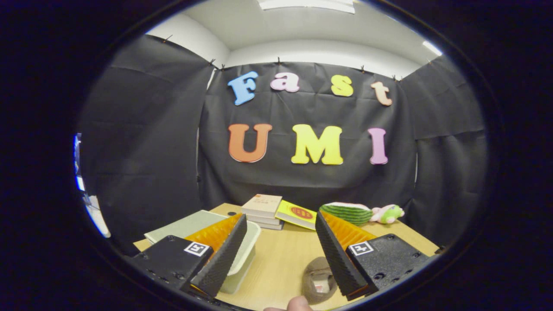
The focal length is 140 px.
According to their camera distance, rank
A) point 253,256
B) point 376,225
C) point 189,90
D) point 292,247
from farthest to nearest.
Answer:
point 189,90, point 376,225, point 292,247, point 253,256

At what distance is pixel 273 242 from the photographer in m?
0.470

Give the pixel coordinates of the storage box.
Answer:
[242, 263]

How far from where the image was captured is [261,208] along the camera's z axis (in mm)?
617

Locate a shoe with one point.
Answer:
(317,280)

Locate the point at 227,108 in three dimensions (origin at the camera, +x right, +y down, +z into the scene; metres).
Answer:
(-0.432, -0.475, 0.979)

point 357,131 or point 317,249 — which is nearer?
point 317,249

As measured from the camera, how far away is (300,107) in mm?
893

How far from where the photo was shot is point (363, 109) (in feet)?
2.725

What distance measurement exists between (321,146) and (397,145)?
613mm

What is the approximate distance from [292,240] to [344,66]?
1407 millimetres

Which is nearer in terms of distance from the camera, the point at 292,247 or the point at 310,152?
the point at 292,247

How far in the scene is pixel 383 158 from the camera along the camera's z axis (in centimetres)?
82.5

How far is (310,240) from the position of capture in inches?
18.91

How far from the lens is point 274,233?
54.4 cm

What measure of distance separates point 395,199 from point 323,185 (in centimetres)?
64.3

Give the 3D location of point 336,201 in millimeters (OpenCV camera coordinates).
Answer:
(371, 321, 889)

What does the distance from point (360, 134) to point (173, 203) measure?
1438 millimetres

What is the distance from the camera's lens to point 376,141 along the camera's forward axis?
32.63 inches
